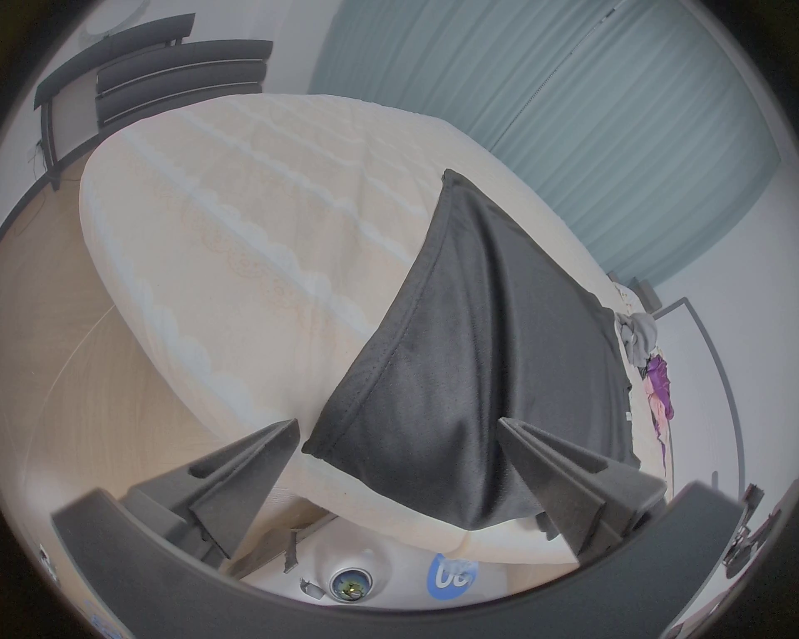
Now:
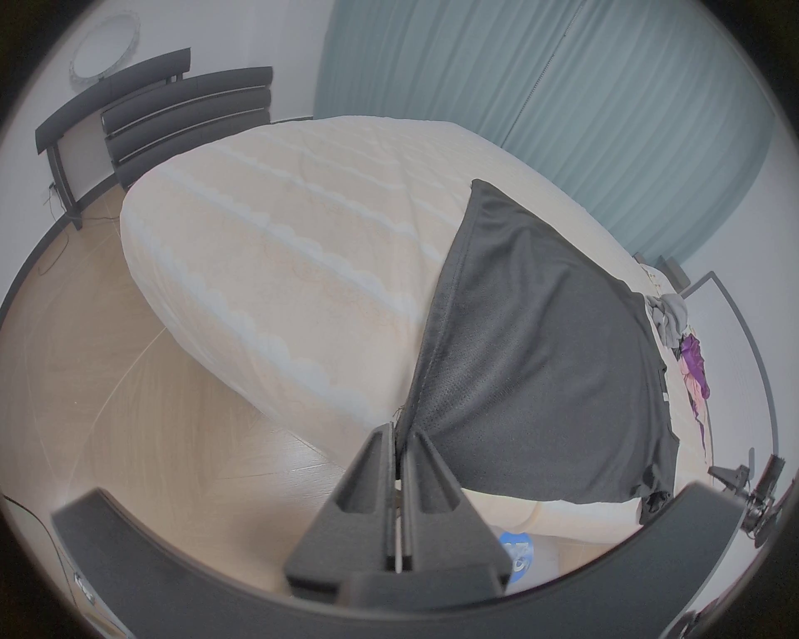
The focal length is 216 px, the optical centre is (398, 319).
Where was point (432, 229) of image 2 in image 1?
[378, 208]
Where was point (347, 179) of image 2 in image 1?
[298, 150]
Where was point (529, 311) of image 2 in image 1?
[478, 310]
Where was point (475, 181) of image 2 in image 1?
[446, 172]
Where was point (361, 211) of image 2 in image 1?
[300, 182]
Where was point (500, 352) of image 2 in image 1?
[430, 355]
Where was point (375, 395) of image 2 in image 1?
[259, 390]
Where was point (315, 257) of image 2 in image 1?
[230, 226]
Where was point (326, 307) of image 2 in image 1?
[225, 281]
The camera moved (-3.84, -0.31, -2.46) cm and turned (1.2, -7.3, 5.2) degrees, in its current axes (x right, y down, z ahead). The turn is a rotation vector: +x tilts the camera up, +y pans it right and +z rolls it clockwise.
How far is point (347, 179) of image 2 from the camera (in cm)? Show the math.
Match in image 1: (298, 150)
Lens distortion: too large to triangulate
Depth by eye: about 22.2 cm
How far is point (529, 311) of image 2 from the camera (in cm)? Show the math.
Match in image 1: (478, 310)
Lens distortion: too large to triangulate
Depth by eye: about 18.4 cm
